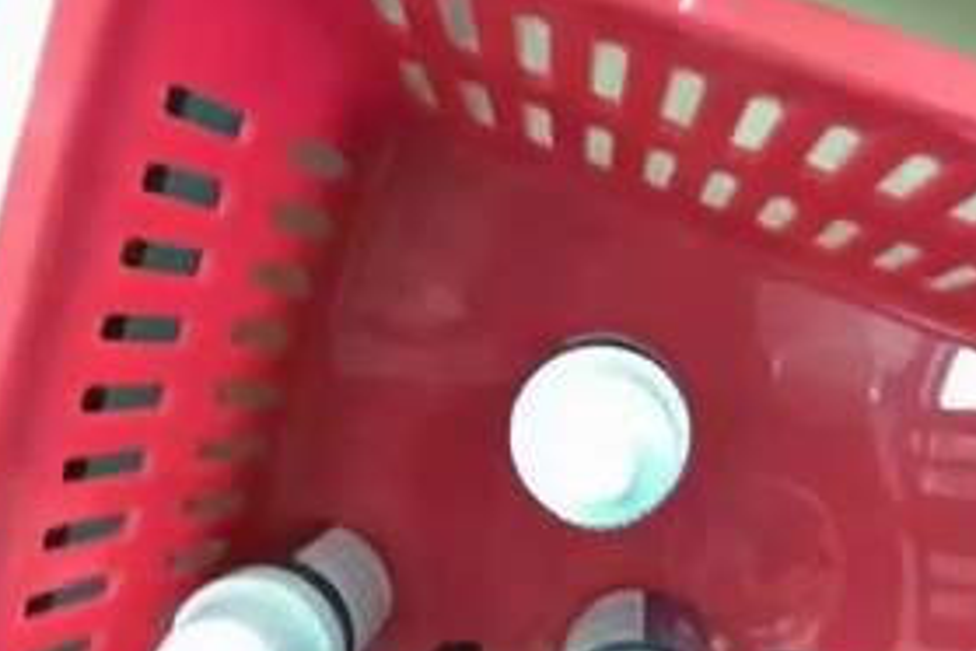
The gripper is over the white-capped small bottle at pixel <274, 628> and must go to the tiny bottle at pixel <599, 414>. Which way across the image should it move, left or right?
right
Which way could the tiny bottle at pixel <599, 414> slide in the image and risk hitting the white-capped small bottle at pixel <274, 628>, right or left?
left
